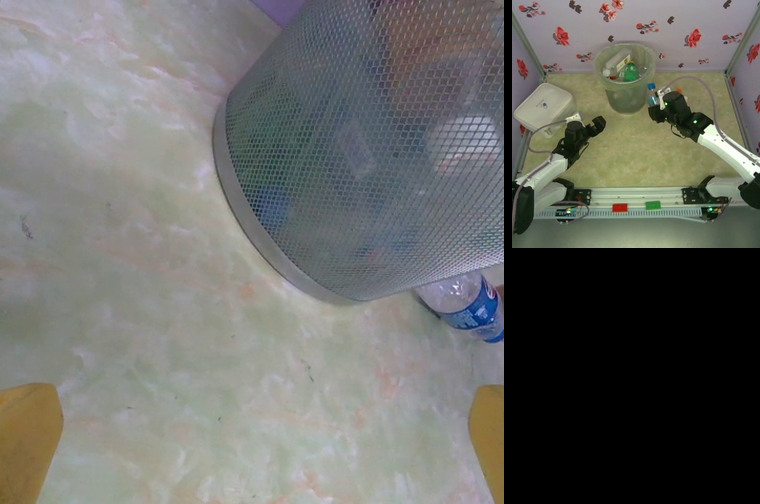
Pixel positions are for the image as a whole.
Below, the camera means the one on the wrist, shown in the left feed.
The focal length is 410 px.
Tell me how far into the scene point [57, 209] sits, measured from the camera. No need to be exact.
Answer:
Roughly 8 inches from the viewpoint.
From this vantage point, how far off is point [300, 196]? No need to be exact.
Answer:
9 inches, roughly.
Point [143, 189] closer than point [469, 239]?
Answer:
no
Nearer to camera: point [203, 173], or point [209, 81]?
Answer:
Point [203, 173] is closest.
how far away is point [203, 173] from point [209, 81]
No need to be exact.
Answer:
I get 4 inches.
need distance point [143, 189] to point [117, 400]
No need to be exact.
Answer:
About 5 inches.
